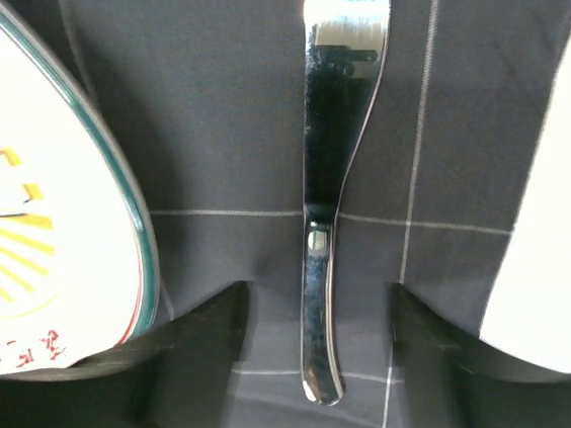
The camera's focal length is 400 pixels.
Prompt: lateral delta fingertips to the shiny metal utensil at (x=345, y=29)
Tell me briefly.
Response: Estimate: 0.9 cm right.

Prompt: Ignoring left-right and up-down, how far ahead of the fingers along the tool axis is the shiny metal utensil at (x=345, y=29)? Answer in a sentence.
Response: It's 3.0 cm.

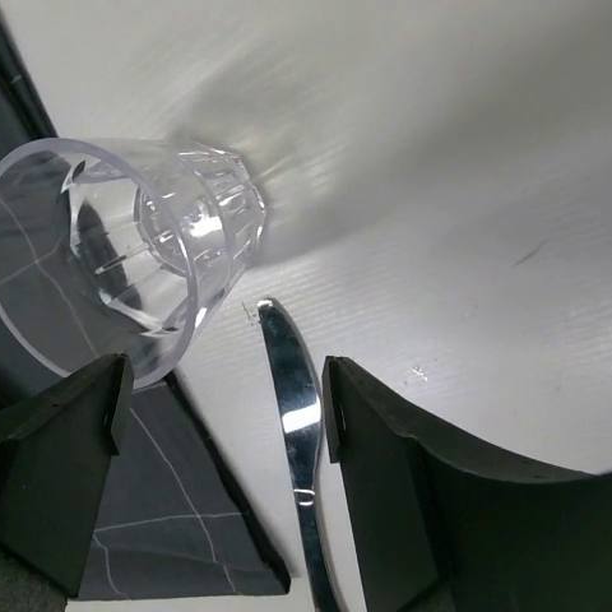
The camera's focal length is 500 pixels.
Prompt: lateral delta fingertips to the shiny metal utensil at (x=293, y=379)
Tell me briefly.
Response: Estimate: 3.0 cm right.

Prompt: Ignoring left-right and up-down, how far ahead of the fingers along the tool axis is the shiny metal utensil at (x=293, y=379)? Answer in a sentence.
Response: It's 4.9 cm.

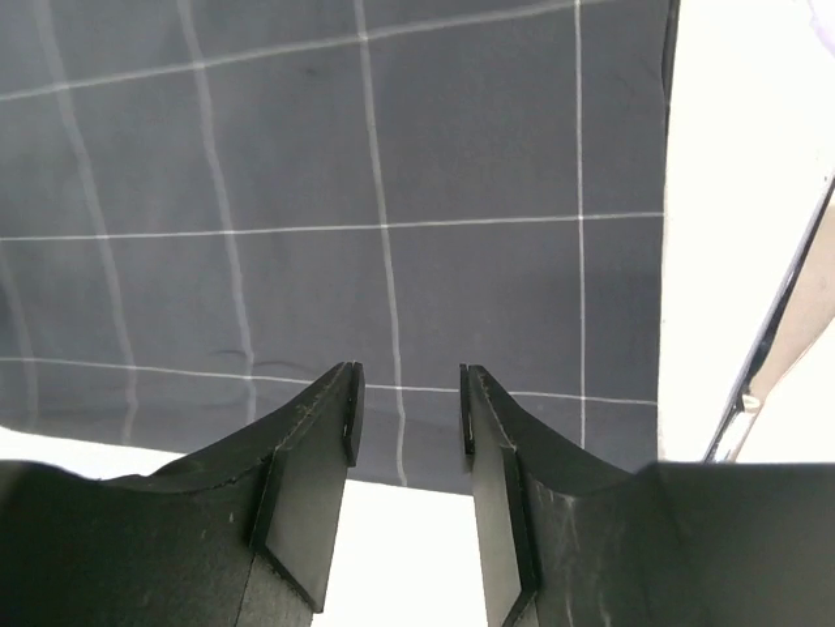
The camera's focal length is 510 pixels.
Prompt: lateral delta fingertips to the shiny metal utensil at (x=801, y=314)
Tell me briefly.
Response: Estimate: 16.8 cm right.

Prompt: Ignoring left-right and up-down, how far ahead of the fingers along the tool axis is the shiny metal utensil at (x=801, y=314)? Answer in a sentence.
Response: It's 6.1 cm.

